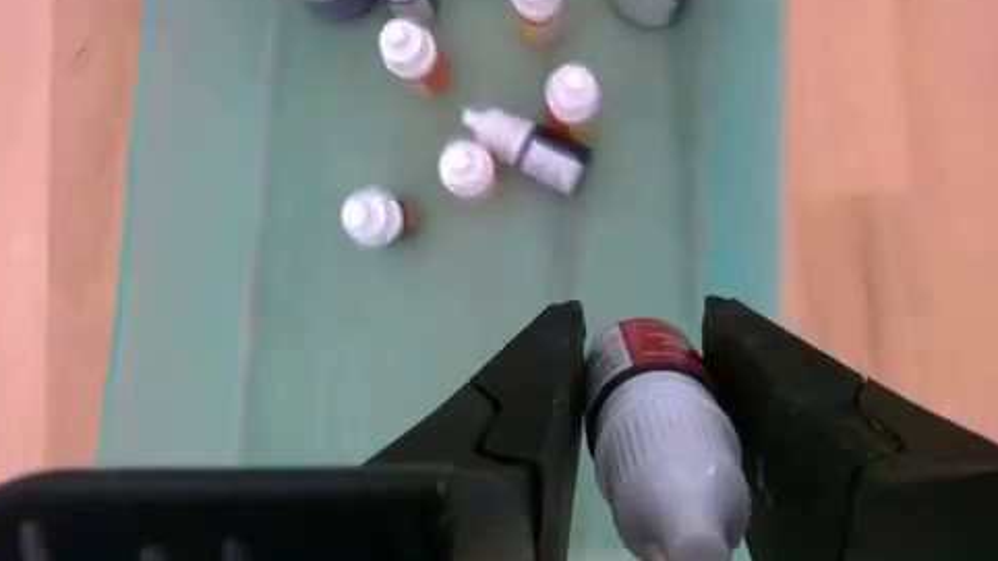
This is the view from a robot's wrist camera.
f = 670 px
In gripper-forward terms, how far away is the green tray at pixel (x=187, y=336) from the tips? I need it in inches. Write numbers in words.
five inches
Relative to the gripper, how far over to the left or right is the green tray at pixel (x=187, y=336)? I need it in inches. Write numbers in words.
left: six inches
Is the white-capped food coloring bottle at pixel (x=657, y=429) positioned less than 0.74 inches from the arm's fingertips? Reply YES or NO.
NO
